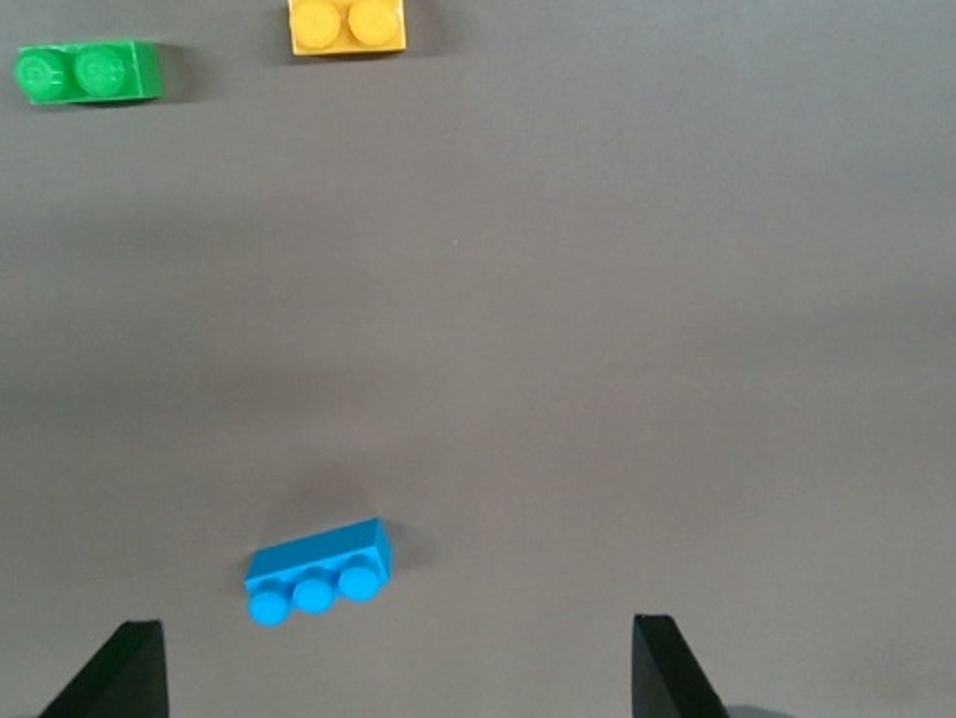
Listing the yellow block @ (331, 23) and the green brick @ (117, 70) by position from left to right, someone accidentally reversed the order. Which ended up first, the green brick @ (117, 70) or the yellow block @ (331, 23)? The yellow block.
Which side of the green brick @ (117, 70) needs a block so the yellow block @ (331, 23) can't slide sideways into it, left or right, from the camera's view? Right.
